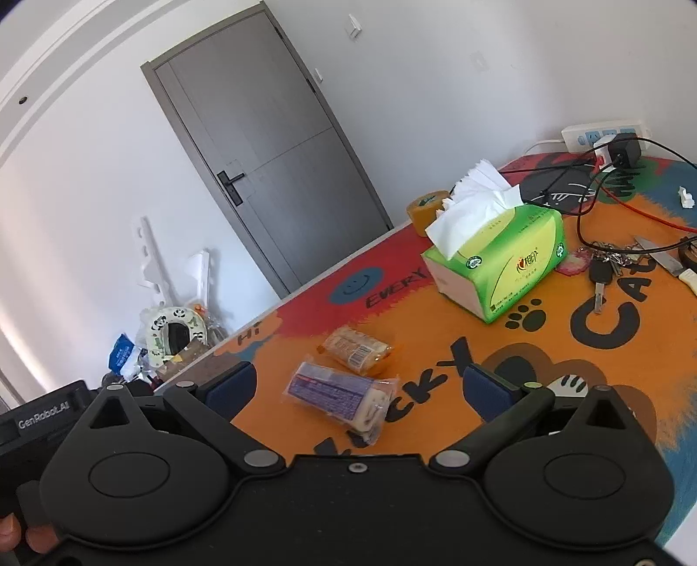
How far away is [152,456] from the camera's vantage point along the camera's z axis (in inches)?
1.92

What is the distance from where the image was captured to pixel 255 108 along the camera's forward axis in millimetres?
1645

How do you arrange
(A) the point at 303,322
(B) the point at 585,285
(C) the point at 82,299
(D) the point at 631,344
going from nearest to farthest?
(D) the point at 631,344, (B) the point at 585,285, (A) the point at 303,322, (C) the point at 82,299

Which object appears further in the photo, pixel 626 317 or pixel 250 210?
pixel 250 210

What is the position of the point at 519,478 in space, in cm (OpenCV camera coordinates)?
(3.0, 3.5, 4.7)

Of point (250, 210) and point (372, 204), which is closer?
point (250, 210)

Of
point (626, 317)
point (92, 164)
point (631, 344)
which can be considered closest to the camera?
point (631, 344)

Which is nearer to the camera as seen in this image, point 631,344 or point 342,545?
point 342,545

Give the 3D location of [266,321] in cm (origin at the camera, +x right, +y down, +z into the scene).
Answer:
(-16.3, 6.1, 57.1)

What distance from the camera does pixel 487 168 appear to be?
1.024 ft

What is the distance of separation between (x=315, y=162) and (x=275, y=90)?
0.527 m

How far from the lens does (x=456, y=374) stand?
10.48 inches

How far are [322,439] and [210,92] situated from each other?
6.486 feet

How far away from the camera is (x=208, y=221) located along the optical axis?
1.755 meters

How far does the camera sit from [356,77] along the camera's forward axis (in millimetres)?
1226

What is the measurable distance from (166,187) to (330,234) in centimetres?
106.4

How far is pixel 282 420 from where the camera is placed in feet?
1.067

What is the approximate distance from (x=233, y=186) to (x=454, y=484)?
1.956 metres

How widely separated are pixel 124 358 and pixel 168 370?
1.535 ft

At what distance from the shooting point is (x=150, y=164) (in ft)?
5.055

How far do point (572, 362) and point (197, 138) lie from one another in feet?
6.537

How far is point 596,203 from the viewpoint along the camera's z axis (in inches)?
13.87

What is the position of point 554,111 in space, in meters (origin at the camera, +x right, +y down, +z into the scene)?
(0.430, -0.384, 0.541)
